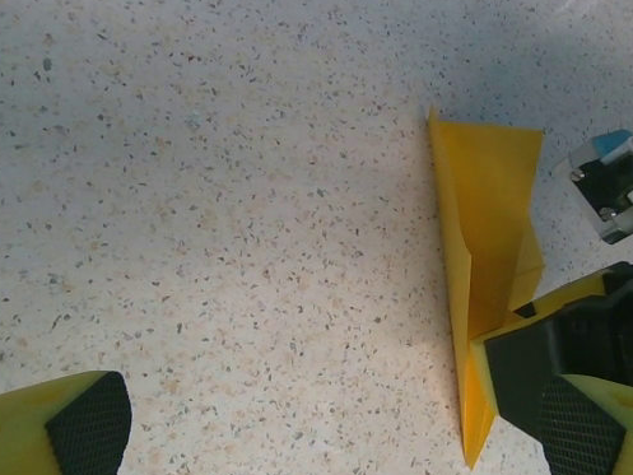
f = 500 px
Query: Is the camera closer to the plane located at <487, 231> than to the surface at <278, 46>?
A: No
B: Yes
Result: A
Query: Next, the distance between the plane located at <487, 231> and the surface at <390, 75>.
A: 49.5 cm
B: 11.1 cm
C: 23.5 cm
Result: B
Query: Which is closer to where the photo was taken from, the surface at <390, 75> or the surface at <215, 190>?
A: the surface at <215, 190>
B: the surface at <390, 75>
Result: A
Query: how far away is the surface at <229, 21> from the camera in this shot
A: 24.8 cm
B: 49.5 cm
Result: A
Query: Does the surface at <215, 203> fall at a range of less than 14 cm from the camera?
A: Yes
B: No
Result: B
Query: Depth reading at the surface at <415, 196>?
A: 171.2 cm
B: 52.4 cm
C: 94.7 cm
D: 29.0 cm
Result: D
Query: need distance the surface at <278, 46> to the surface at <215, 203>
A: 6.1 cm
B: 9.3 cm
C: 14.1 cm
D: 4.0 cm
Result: B
